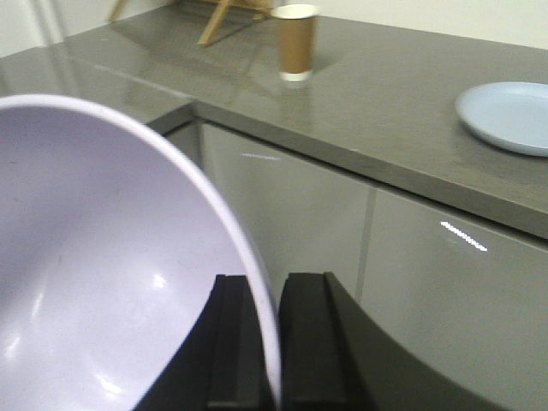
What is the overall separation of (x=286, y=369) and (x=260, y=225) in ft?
2.878

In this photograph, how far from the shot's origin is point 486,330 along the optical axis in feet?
2.343

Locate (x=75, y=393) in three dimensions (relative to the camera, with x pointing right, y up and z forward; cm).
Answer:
(-7.2, -7.3, 15.5)

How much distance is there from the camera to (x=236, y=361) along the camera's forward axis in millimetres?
81

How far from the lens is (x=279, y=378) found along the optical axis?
0.086 metres

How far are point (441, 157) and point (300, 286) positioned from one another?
58.9 centimetres

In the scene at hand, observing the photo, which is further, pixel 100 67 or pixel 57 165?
pixel 100 67

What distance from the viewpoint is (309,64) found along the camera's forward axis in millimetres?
912

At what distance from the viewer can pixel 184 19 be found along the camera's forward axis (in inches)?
51.66

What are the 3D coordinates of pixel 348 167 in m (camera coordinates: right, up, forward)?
(0.125, 0.041, 0.718)

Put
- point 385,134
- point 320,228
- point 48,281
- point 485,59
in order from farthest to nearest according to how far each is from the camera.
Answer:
point 485,59 → point 320,228 → point 385,134 → point 48,281

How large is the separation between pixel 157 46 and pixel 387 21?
0.639 m

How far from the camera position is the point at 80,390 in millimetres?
156

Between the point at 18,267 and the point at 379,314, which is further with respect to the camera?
the point at 379,314

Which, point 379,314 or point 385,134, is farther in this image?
point 379,314

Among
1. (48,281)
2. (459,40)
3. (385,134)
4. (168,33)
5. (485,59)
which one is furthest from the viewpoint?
(168,33)

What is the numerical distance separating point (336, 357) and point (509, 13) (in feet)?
3.830

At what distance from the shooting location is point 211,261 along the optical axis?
0.143 meters

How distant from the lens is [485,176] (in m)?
0.599

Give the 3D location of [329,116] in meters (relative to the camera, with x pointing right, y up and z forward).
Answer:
(0.098, 0.136, 0.768)

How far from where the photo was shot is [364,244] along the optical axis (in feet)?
2.577

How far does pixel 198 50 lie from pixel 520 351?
94.3 centimetres

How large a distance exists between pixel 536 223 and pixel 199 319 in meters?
0.601
